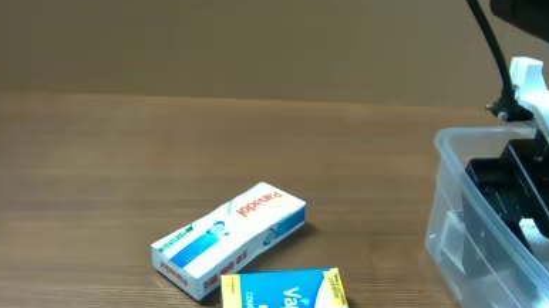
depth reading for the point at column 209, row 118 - 57 centimeters
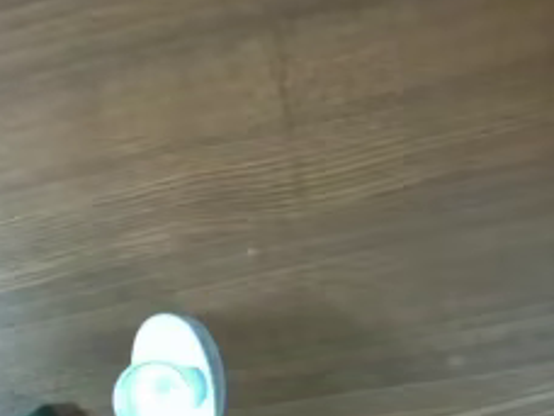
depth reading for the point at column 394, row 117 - 43 centimeters
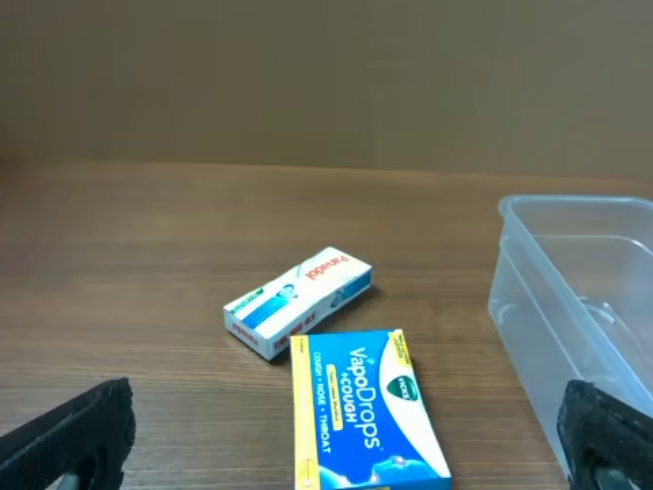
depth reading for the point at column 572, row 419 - 9 centimeters
